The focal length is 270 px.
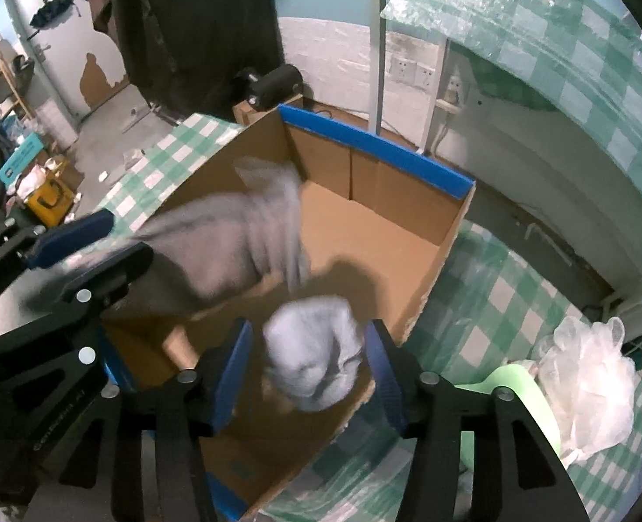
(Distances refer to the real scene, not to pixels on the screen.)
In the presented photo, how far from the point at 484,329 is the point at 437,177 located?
0.157 m

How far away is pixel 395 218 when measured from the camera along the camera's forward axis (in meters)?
0.288

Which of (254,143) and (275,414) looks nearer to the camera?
(275,414)

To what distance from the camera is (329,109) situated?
3.085 ft

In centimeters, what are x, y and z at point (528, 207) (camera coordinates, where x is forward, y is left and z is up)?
(67.5, -67.8, 16.9)

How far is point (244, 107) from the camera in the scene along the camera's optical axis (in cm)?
85.8

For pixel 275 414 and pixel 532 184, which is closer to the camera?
pixel 275 414

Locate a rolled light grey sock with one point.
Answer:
(313,350)

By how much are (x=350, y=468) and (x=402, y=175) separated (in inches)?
10.67

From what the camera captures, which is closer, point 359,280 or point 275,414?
point 275,414

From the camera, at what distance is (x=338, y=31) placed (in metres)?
0.604

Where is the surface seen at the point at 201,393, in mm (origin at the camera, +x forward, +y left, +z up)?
(69, 36, -40)

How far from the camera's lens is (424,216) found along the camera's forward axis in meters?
0.256

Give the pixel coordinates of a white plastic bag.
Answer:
(589,389)

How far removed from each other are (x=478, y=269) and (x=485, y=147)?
0.607 meters

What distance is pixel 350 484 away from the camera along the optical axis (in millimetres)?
178

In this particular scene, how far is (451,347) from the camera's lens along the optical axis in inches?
8.98

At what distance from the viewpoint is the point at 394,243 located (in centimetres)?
28.3

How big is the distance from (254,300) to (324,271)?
0.075m
